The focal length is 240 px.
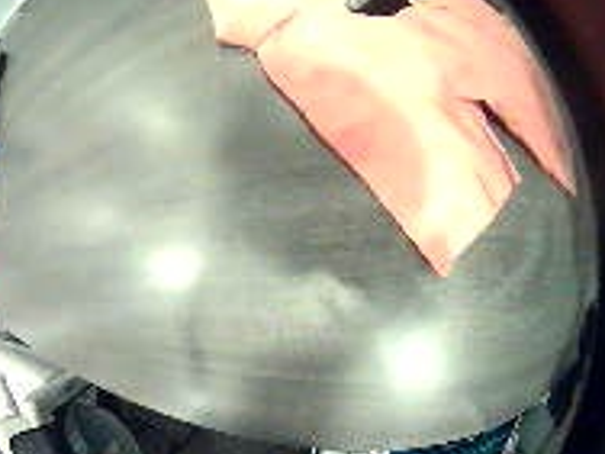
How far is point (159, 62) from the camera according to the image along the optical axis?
259mm

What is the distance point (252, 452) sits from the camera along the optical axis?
1.006 m

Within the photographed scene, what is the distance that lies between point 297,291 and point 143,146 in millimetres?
255

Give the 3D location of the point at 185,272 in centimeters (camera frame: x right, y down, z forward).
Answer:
(-13.1, 5.1, 25.2)

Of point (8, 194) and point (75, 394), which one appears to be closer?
point (8, 194)

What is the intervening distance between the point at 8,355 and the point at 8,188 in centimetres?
182.4

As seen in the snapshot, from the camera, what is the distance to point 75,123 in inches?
10.37

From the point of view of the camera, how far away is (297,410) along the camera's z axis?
9.65 inches

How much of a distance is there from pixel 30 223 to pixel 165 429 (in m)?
1.527

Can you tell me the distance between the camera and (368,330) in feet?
0.805

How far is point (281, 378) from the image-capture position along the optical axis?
24.6 cm

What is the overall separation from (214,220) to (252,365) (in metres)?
0.171

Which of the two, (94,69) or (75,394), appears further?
(75,394)

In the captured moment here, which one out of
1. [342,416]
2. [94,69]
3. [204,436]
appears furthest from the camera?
[204,436]

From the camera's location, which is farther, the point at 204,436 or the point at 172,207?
the point at 204,436

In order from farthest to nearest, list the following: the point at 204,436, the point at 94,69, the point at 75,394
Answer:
the point at 204,436 → the point at 75,394 → the point at 94,69

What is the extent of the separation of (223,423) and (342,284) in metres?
0.233

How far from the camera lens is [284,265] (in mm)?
249

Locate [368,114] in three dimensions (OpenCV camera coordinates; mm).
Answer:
(72, -107, 245)

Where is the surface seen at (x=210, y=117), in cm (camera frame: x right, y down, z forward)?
(-9.1, -12.7, 25.5)

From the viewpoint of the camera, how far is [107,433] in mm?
609

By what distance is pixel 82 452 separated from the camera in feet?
1.775

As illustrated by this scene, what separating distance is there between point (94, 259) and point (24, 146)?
361 millimetres
